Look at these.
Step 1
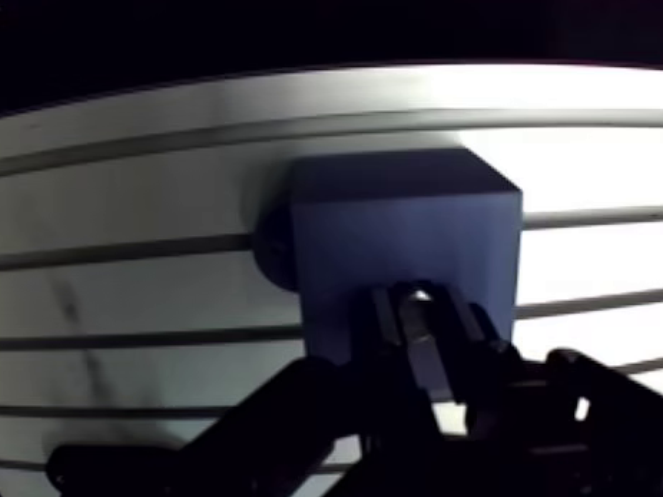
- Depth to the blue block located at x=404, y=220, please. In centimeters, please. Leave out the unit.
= 17.3
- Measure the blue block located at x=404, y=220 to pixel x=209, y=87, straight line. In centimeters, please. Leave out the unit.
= 10.6
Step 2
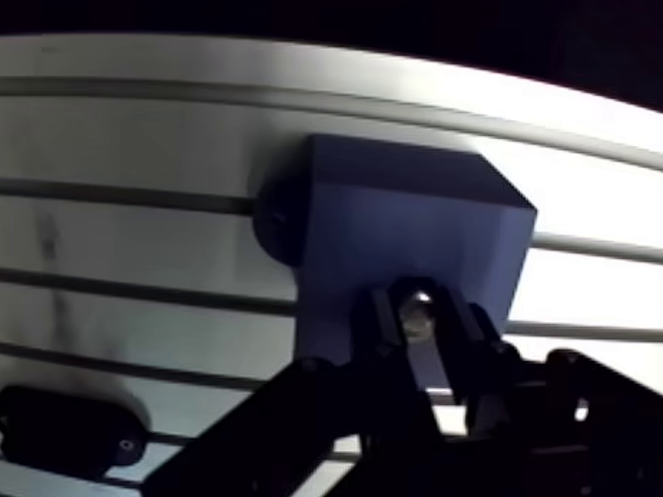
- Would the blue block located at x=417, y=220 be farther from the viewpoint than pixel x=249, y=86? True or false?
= false
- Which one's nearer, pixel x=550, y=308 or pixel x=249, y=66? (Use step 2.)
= pixel x=249, y=66
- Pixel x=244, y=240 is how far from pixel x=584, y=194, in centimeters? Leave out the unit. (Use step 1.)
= 16.4
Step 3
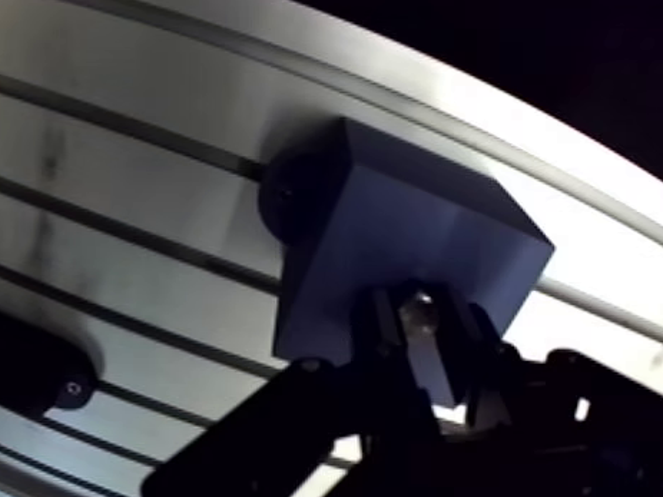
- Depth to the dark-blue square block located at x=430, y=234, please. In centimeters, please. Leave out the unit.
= 17.1
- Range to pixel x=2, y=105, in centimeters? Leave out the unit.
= 21.8
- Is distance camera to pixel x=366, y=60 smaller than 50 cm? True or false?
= true
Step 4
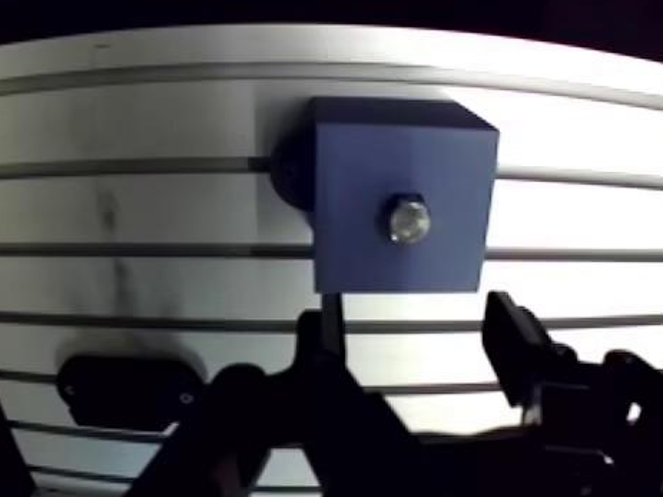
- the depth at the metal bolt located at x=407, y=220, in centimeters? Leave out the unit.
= 21.9
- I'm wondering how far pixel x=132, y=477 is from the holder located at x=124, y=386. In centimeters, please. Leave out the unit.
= 11.5
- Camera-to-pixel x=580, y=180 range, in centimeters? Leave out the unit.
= 30.0
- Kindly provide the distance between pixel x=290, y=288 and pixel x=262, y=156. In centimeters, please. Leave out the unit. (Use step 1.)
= 5.9
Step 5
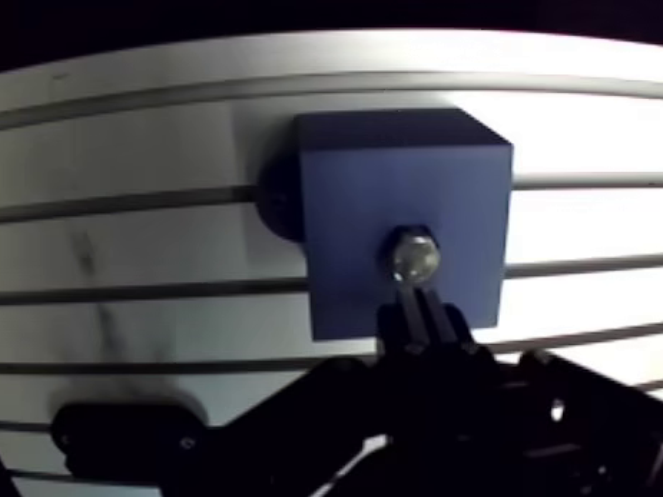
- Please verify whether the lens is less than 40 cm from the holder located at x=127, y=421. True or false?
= true
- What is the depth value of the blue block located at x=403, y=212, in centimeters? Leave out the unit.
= 18.9
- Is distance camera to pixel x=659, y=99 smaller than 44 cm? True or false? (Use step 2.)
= true
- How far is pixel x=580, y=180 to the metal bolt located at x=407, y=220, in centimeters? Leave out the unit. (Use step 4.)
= 14.5
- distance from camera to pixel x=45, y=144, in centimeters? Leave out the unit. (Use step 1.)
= 22.6
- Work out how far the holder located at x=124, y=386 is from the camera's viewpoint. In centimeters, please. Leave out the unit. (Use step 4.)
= 32.7
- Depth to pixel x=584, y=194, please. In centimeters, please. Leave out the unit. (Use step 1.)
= 24.4
